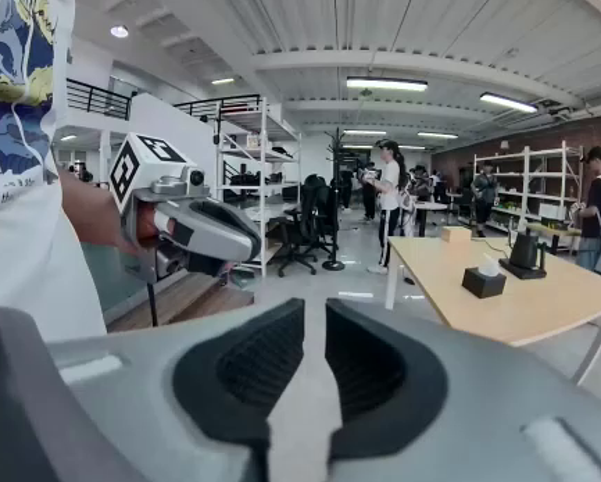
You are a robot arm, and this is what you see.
1. Which of point column 405, row 31 and point column 286, row 45 is the camera farther from?
point column 286, row 45
2. Give the depth of point column 371, row 84 relative to the camera.
2.25 metres
3. Distance of point column 405, row 31 relative to point column 282, row 257?
3.24 metres
4. What distance is point column 461, row 303 from the camera at?
0.59 metres
5. Taking 4 metres as the threshold, is point column 282, row 257 beyond it from the camera?
no
